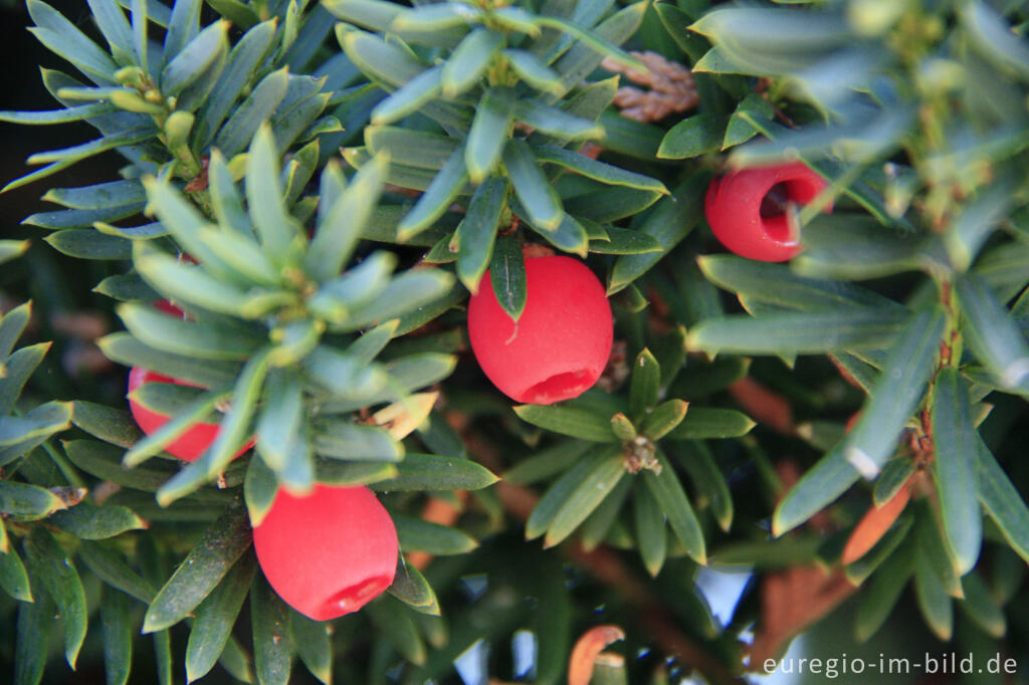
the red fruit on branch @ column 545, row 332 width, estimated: 12 mm.
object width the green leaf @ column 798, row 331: 3 mm.
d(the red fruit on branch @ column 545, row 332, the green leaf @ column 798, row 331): 22 mm.
